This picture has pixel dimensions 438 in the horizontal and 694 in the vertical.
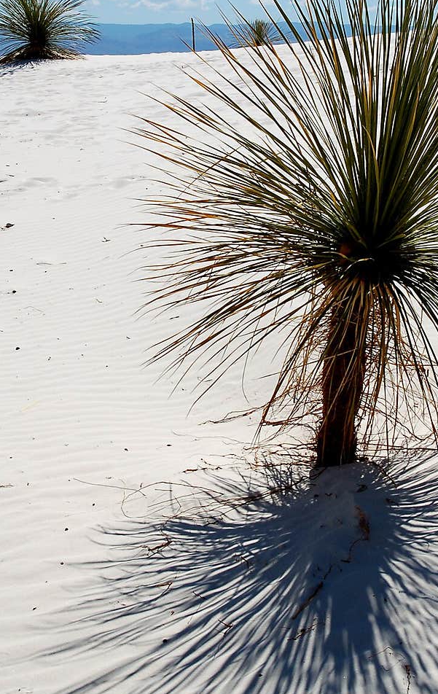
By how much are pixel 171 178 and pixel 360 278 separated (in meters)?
5.70

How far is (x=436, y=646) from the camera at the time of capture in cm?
243

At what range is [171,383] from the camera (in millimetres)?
5426

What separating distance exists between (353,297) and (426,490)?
1.19 metres

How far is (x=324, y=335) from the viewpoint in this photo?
3519 millimetres

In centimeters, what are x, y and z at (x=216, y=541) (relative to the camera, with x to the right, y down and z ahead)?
(-1, 89, 340)

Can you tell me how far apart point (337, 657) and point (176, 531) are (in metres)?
1.25

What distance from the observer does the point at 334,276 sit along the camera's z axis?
305cm

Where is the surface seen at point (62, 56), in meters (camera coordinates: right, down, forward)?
(-3.66, -6.77, 16.46)

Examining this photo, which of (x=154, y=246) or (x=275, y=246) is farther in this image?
(x=154, y=246)

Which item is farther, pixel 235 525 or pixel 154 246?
pixel 154 246

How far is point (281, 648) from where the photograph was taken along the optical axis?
2.60 metres

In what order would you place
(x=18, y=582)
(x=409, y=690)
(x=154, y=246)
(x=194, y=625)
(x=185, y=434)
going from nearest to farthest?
(x=409, y=690), (x=194, y=625), (x=18, y=582), (x=185, y=434), (x=154, y=246)

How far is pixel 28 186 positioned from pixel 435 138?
6.98 meters

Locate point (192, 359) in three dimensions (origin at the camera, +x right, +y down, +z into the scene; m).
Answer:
(-0.20, 0.09, 5.70)

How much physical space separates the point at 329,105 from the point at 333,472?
1.81 metres

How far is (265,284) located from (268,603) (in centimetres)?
130

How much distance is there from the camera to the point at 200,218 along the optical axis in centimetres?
382

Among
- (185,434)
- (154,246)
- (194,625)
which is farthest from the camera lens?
(154,246)

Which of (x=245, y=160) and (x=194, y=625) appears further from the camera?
(x=245, y=160)

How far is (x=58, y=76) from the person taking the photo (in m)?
14.8

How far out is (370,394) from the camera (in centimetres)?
373

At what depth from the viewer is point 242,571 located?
309cm
